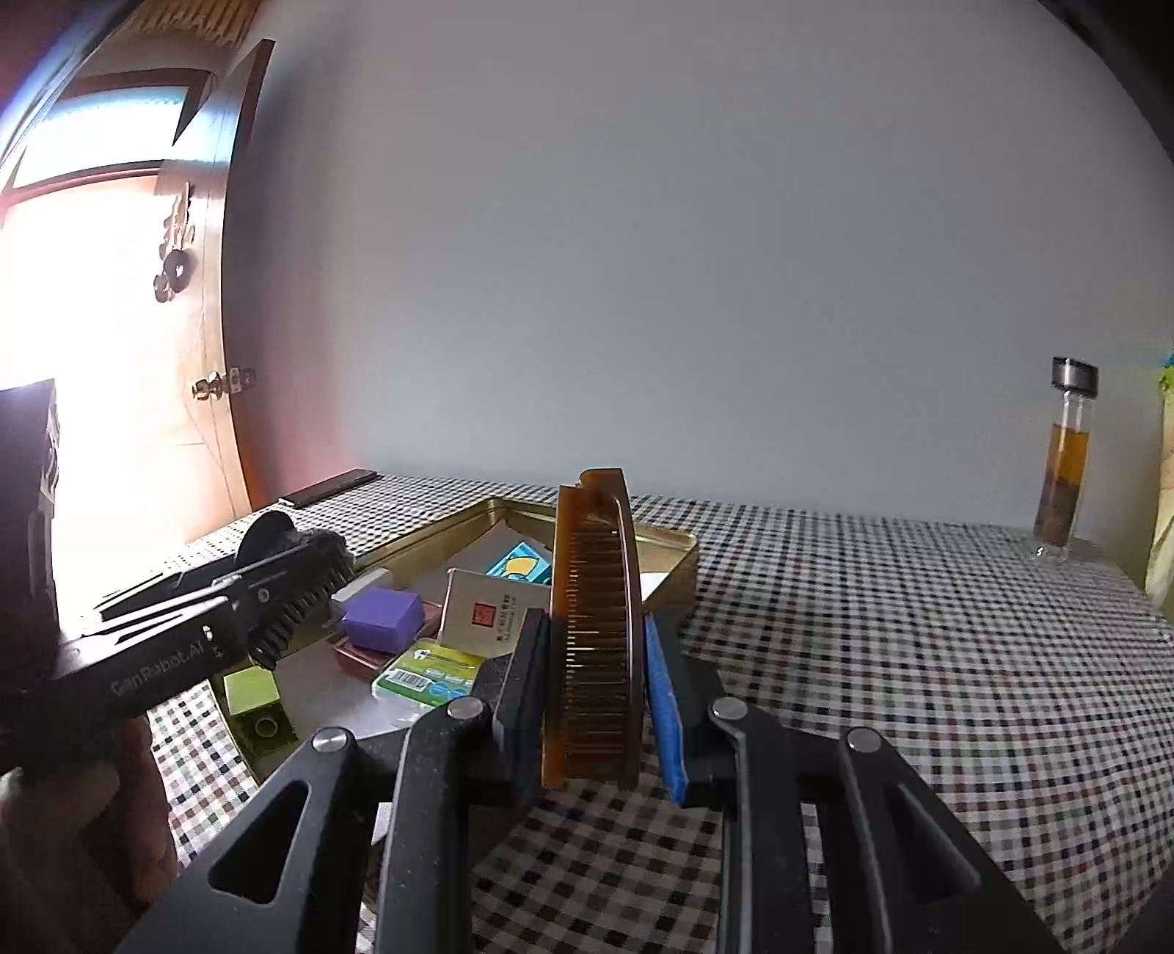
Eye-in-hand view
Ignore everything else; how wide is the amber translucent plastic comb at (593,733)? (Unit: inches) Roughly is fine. 1 inch
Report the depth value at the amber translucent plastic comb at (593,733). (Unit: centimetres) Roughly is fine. 10 centimetres
